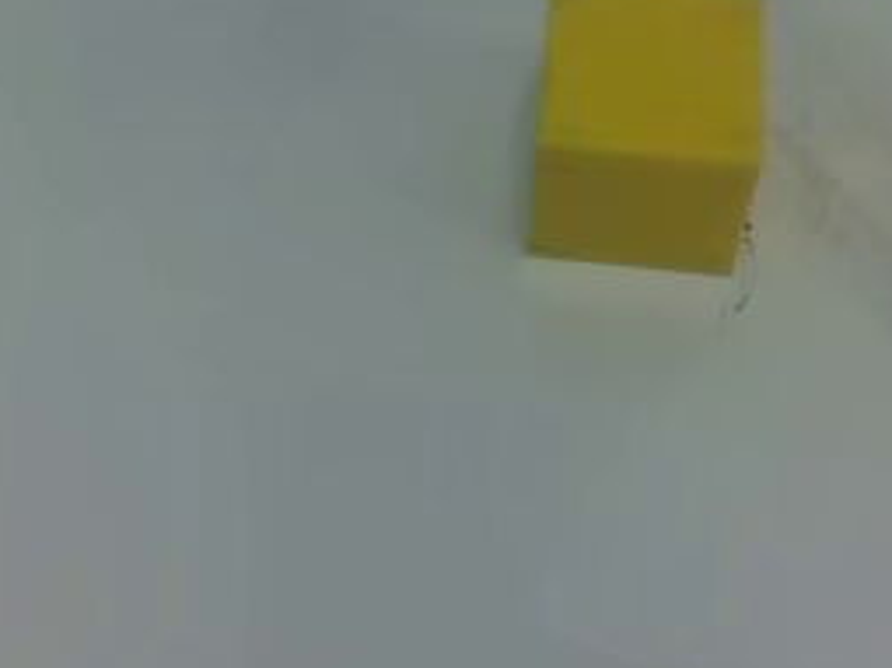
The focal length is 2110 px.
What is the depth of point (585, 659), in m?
0.369
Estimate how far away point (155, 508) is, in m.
0.382
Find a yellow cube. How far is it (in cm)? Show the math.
Pixel: (645, 113)
Edge pixels: (536, 116), (763, 132)
Size in pixels = sqrt((763 - 536)^2 + (132 - 116)^2) = 228 px
Physical size: about 4.0 cm
Distance from the camera = focal length * physical size / size in pixels = 2110 * 4.0 / 228 = 37.0 cm
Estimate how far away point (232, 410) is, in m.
0.393
